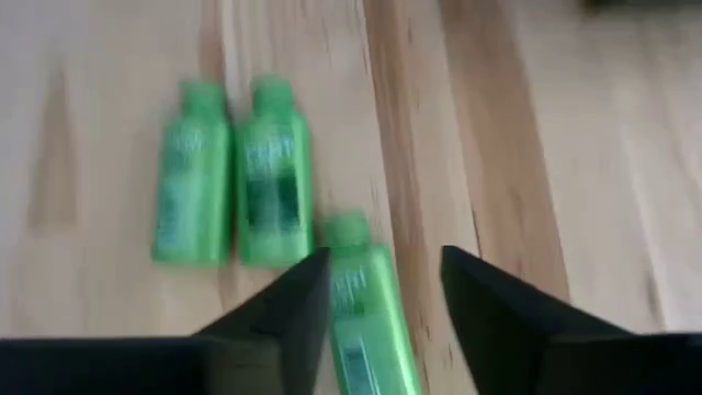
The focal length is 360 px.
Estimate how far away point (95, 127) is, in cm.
21.3
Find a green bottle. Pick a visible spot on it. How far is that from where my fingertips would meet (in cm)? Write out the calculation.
Where the fingertips would meet: at (393, 258), depth ~ 10.9 cm
Green bottle: at (193, 228), depth ~ 17.6 cm
Ahead = object depth - fingertip depth = 17.6 - 10.9 = 6.7 cm
Right of the fingertips ~ -9.3 cm
Down from the fingertips ~ -0.3 cm
Distance = sqrt(ahead**2 + right**2 + down**2) = sqrt(6.7**2 + (-9.3)**2 + (-0.3)**2) = 11.5 cm
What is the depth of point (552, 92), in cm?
20.1
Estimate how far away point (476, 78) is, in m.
0.205
